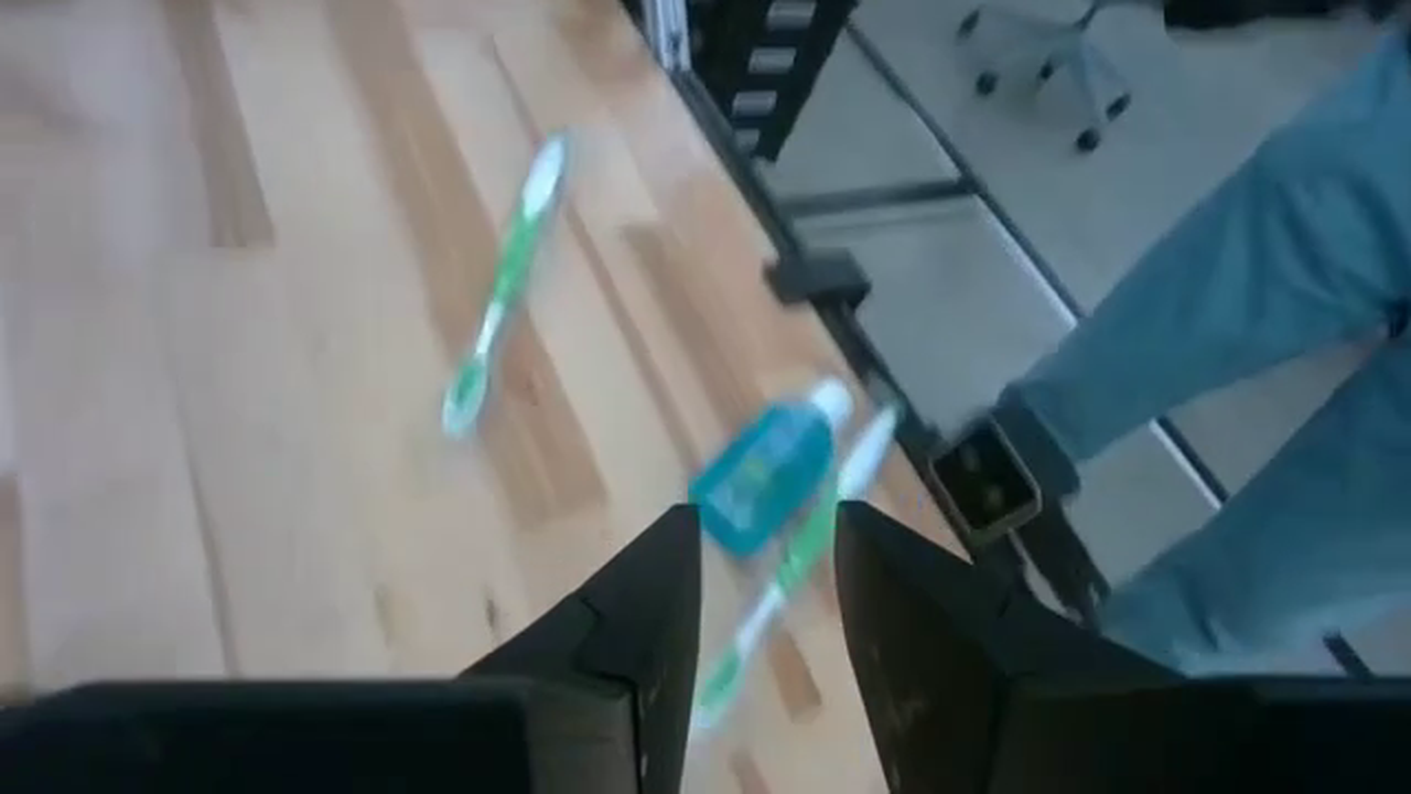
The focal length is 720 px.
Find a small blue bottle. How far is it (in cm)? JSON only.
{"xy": [757, 484], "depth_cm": 28.4}
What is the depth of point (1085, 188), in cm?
218.6
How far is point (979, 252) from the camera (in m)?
1.88
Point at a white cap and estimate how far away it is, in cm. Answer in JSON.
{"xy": [830, 398], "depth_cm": 32.2}
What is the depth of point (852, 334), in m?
0.38
